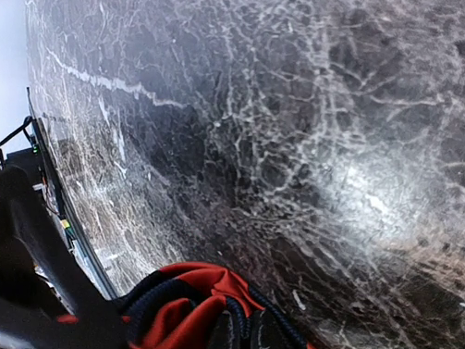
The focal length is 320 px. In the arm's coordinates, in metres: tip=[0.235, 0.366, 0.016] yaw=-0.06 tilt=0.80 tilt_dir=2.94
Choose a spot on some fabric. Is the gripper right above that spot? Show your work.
Fabric: pixel (193, 317)
Going straight down, the gripper lands at: (244, 324)
Offset right in the picture ≈ -0.009 m
Offset up in the picture ≈ 0.005 m
Picture right, in the arm's axes = (cos(yaw), sin(yaw)) = (cos(-0.06), sin(-0.06)) = (0.998, -0.060)
Picture up, in the arm's axes = (-sin(yaw), cos(yaw)) = (0.060, 0.998)
Move = offset right · picture right + offset up · picture up = -0.009 · (0.998, -0.060) + 0.005 · (0.060, 0.998) = (-0.009, 0.006) m
Goal = tip + move = (0.235, 0.366) + (-0.009, 0.006) = (0.226, 0.372) m
Length of the move = √((-0.009)² + 0.006²) = 0.011 m
Lined up (within 0.02 m)? 0.011 < 0.02, so yes
